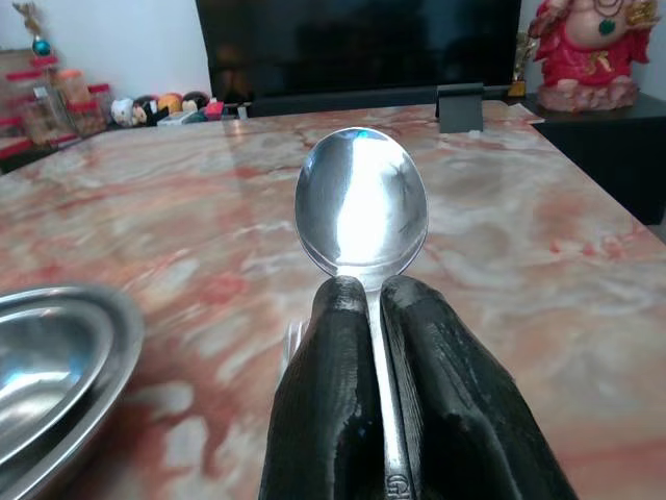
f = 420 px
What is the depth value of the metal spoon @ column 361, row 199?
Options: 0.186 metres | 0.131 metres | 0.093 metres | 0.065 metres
0.131 metres
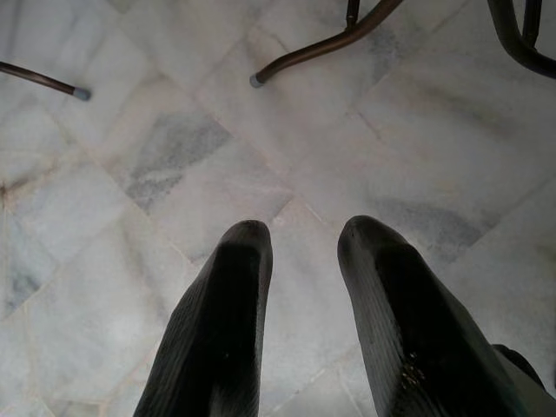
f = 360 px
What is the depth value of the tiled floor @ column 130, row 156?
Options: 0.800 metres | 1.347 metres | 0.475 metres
0.800 metres
